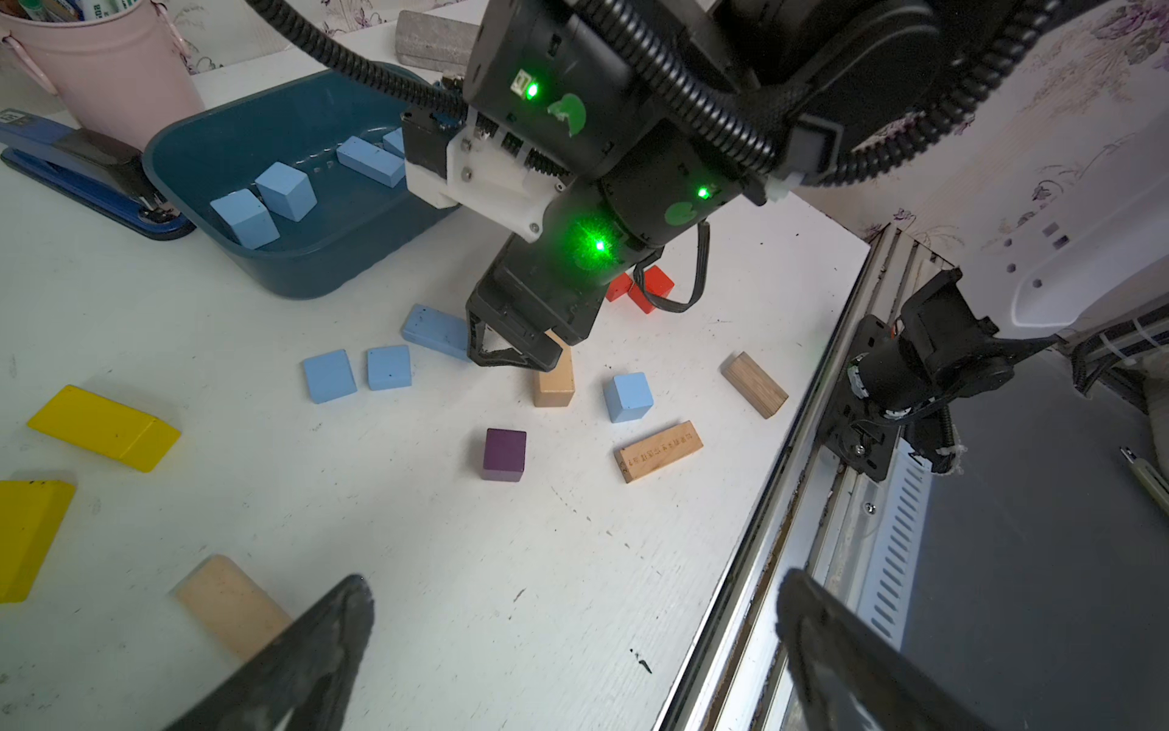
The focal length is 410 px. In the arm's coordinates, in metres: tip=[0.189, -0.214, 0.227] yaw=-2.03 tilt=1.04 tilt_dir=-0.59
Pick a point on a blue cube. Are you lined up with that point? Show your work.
Blue cube: at (286, 189)
Going straight down, the gripper lands at: (512, 618)
Gap right in the image ≈ -0.221 m
Gap up in the image ≈ 0.301 m
Image right, in the arm's axes = (cos(yaw), sin(yaw)) = (cos(-2.03), sin(-2.03)) = (-0.443, -0.896)
Image up, in the arm's axes = (-sin(yaw), cos(yaw)) = (0.896, -0.443)
Move = gap right * image right + gap up * image up = -0.221 * (-0.443, -0.896) + 0.301 * (0.896, -0.443) = (0.368, 0.065) m
Goal = tip + move = (0.189, -0.214) + (0.368, 0.065) = (0.557, -0.149) m
Length of the move = sqrt(0.368^2 + 0.065^2) = 0.374 m
Lined up (within 0.02 m)? 0.374 >= 0.02, so no
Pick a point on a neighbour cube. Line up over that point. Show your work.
Neighbour cube: at (505, 450)
Going straight down, the gripper lands at: (512, 618)
Gap right in the image ≈ -0.014 m
Gap up in the image ≈ 0.099 m
Image right, in the arm's axes = (cos(yaw), sin(yaw)) = (cos(-2.03), sin(-2.03)) = (-0.443, -0.896)
Image up, in the arm's axes = (-sin(yaw), cos(yaw)) = (0.896, -0.443)
Move = gap right * image right + gap up * image up = -0.014 * (-0.443, -0.896) + 0.099 * (0.896, -0.443) = (0.095, -0.031) m
Goal = tip + move = (0.189, -0.214) + (0.095, -0.031) = (0.284, -0.245) m
Length of the move = sqrt(0.095^2 + (-0.031)^2) = 0.100 m
Lined up to begin with (within 0.02 m)? 0.100 >= 0.02, so no
